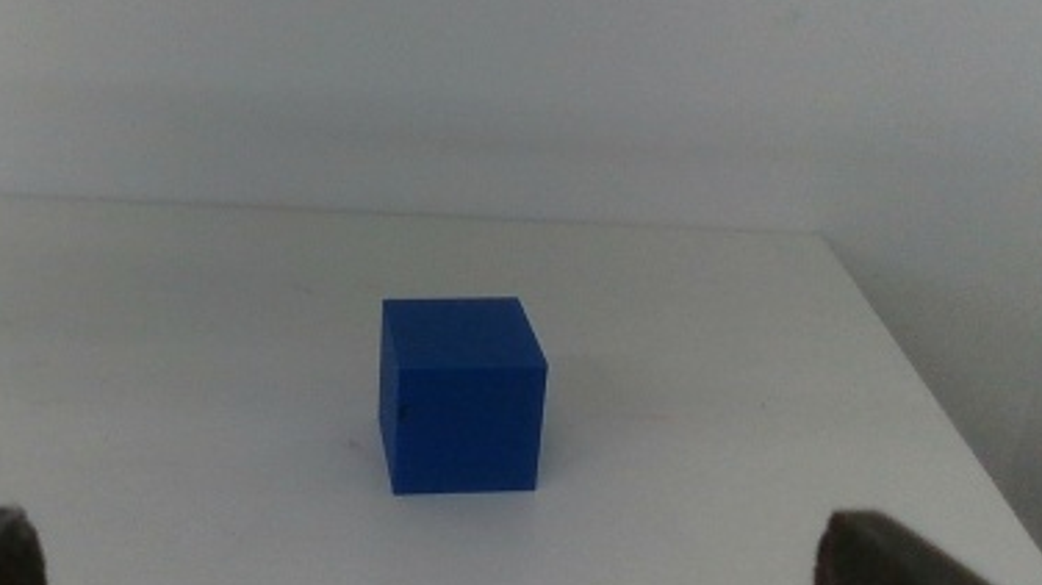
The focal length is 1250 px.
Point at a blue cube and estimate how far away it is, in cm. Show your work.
Pixel: (464, 364)
Edges: (464, 300), (464, 492)
Span in the image = 492 - 300 = 192 px
Real span ≈ 6.8 cm
Depth = focal length · real span / span in the image = 1250 · 6.8 / 192 = 44.3 cm
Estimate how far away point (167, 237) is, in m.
0.64
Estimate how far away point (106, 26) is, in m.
0.64
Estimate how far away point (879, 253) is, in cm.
65.8
